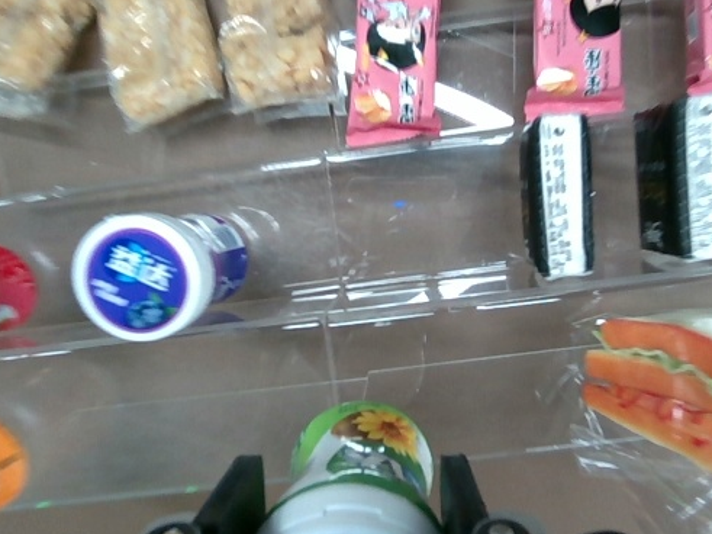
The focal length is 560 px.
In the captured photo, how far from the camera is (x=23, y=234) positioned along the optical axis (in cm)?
42.7

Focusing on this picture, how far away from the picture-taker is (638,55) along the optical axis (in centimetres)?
37.2

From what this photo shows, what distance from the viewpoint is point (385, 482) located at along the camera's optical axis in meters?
0.140

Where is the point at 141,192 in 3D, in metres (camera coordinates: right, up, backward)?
(-0.154, 0.054, -0.414)

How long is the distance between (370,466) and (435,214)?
0.267 meters

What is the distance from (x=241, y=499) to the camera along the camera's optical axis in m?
0.128

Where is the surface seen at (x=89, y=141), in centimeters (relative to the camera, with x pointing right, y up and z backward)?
(-19.1, 9.0, -41.4)

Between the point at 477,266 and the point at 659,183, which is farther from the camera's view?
the point at 477,266

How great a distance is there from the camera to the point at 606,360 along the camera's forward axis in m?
0.234

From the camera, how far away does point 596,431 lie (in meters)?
0.249

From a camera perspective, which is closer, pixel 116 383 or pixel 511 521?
pixel 511 521

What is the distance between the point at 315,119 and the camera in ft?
1.299

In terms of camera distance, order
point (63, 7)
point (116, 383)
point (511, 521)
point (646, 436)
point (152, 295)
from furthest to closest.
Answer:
point (116, 383), point (63, 7), point (152, 295), point (646, 436), point (511, 521)

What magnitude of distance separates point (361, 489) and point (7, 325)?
269mm

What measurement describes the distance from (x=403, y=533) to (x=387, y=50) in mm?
273

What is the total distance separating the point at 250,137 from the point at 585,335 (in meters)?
0.266

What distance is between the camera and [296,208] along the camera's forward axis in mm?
404

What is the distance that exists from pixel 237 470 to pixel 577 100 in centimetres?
28.7

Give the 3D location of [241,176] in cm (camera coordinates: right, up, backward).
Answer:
(-8.1, 6.4, -40.6)

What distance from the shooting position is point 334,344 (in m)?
0.412

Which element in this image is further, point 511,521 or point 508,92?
point 508,92

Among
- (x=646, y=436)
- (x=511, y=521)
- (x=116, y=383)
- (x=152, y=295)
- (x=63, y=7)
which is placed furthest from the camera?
(x=116, y=383)

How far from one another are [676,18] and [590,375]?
0.895 ft
